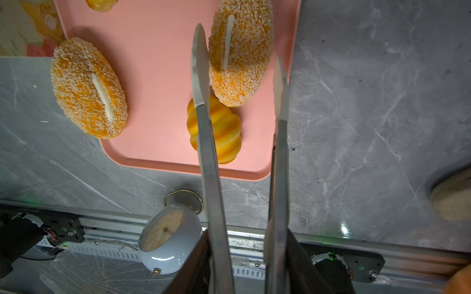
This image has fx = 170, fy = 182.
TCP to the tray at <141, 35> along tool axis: 170mm
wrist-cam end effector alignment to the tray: Left 123mm, then up 106mm
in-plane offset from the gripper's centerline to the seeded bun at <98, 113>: Left 172mm, then up 28mm
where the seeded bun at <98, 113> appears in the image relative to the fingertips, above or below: Above
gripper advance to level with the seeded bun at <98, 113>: 128mm
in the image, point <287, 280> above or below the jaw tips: Below
